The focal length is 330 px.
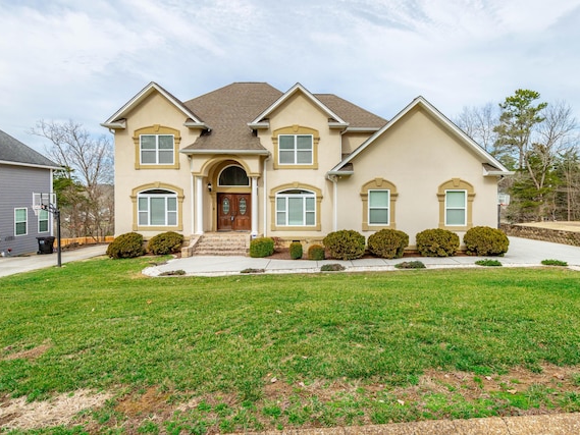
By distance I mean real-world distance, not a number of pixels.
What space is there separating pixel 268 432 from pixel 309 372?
984 millimetres

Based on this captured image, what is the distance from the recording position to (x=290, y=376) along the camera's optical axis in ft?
11.3

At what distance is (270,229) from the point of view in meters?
15.7

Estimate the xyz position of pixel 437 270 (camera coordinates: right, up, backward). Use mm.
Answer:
(4819, -1719, -10493)

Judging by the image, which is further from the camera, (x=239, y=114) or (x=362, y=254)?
(x=239, y=114)

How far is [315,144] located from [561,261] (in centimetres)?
1056

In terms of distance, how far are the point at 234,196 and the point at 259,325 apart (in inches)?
489

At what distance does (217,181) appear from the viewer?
55.1ft

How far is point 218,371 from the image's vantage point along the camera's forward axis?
142 inches

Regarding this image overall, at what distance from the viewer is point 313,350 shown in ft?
13.3

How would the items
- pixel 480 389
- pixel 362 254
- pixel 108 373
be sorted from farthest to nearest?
pixel 362 254 → pixel 108 373 → pixel 480 389

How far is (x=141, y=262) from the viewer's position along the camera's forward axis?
44.2 ft

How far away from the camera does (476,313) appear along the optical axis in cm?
520

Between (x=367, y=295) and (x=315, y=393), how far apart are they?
3655 millimetres

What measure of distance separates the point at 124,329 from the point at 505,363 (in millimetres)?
5132

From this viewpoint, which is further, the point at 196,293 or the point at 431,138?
the point at 431,138

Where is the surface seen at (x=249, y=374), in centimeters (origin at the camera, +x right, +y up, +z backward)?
(-43, -167, -354)

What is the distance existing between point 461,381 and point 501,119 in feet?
125

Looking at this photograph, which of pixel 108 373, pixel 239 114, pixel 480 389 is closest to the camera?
pixel 480 389

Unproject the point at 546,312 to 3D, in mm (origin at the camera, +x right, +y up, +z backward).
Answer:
(4161, -1532, -5139)

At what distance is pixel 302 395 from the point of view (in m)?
3.12

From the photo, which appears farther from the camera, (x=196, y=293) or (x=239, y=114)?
(x=239, y=114)

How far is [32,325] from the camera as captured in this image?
5.52 m
